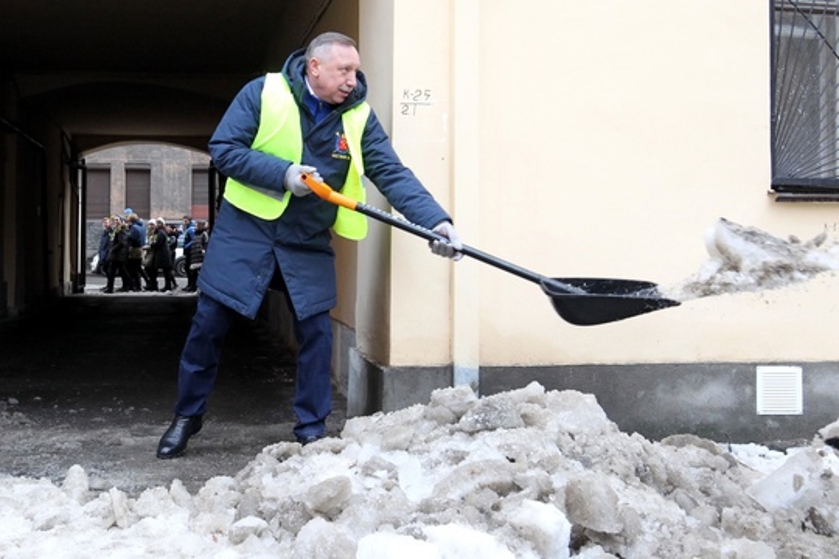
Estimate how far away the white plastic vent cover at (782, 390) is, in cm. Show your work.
Edge pixels: (779, 365), (779, 415)
Physical size ≈ 23.7 cm
Size in the image = 415 - 365 = 50 px
Focal length ≈ 1000 px
Distance = focal length * physical size / size in the image = 1000 * 23.7 / 50 = 474.0 cm
